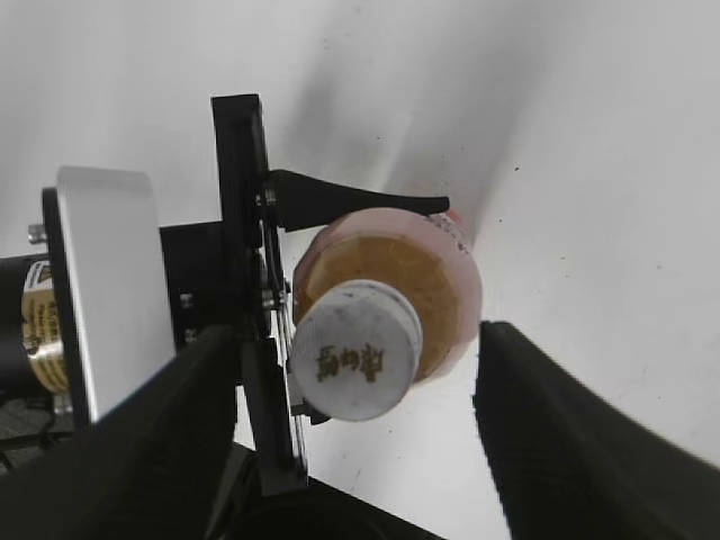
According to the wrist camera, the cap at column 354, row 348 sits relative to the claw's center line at 1.5 centimeters up.
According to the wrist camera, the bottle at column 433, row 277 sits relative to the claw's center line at 1.1 centimeters up.
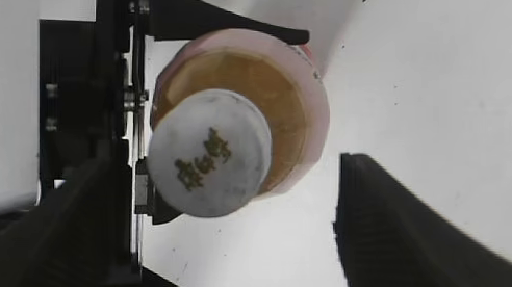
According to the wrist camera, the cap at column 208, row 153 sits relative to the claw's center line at 2.0 centimeters up.
